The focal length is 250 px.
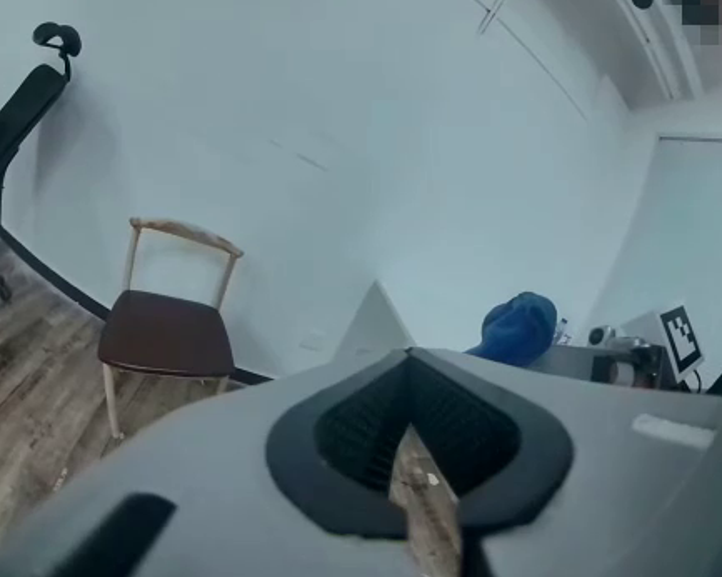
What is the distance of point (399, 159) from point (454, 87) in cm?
41.8

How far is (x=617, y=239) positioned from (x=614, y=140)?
0.71 m

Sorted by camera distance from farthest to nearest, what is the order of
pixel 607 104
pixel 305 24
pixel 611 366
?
1. pixel 607 104
2. pixel 305 24
3. pixel 611 366

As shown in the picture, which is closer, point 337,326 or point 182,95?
point 182,95

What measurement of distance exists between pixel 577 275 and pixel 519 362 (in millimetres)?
1717

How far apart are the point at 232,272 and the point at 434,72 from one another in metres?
1.19

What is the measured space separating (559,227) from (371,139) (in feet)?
3.84

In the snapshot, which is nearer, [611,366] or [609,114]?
[611,366]

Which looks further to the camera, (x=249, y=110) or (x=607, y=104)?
(x=607, y=104)

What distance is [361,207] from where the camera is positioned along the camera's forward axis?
978mm

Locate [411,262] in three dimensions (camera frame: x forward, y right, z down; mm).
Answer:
(1117, 225, -113)

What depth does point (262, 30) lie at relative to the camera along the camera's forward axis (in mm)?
618

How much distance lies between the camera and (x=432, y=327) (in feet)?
3.31

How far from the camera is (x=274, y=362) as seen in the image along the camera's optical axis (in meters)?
1.24

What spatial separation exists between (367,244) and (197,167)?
0.74m

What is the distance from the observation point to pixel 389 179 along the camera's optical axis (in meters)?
0.94

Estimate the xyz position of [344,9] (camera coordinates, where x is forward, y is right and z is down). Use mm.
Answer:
(608, -115, -1058)

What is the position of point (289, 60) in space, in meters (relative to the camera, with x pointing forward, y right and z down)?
(0.690, -0.304, -0.817)

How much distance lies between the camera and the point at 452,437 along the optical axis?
8.8 centimetres

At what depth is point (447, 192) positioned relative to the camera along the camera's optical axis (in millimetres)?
997

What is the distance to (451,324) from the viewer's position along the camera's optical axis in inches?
43.52

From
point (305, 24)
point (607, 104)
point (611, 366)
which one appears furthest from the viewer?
point (607, 104)

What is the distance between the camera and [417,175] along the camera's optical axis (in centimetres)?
94.9
